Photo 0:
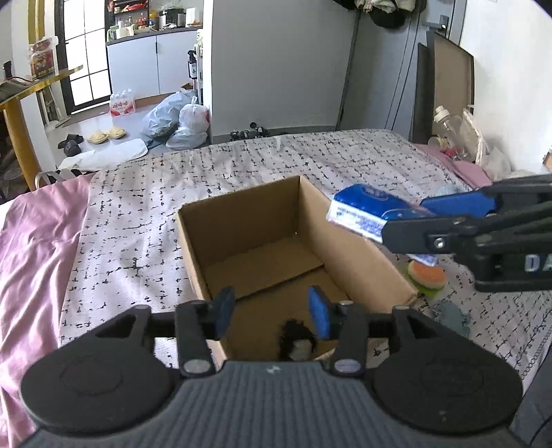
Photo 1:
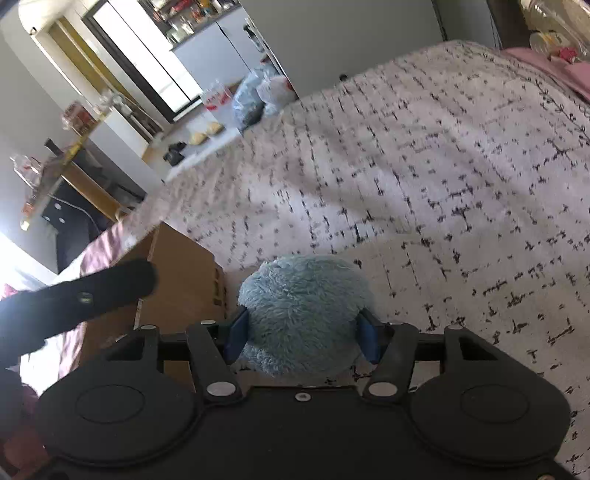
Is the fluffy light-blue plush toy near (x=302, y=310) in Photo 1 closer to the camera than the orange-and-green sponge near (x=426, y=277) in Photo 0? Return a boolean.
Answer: true
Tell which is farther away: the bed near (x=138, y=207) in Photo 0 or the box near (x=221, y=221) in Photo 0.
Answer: the bed
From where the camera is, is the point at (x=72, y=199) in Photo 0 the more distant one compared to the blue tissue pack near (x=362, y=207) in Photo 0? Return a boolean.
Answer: true
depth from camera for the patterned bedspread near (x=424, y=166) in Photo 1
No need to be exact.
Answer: 28 centimetres
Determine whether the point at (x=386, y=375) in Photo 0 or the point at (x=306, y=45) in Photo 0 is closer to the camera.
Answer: the point at (x=386, y=375) in Photo 0
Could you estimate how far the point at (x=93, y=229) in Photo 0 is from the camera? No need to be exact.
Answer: 38 centimetres
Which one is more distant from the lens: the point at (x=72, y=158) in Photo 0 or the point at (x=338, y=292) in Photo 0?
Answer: the point at (x=72, y=158) in Photo 0
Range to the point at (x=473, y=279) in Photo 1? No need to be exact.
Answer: 19 centimetres
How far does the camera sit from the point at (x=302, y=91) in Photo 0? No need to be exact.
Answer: 152 centimetres
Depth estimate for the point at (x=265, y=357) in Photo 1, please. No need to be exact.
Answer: 12 centimetres
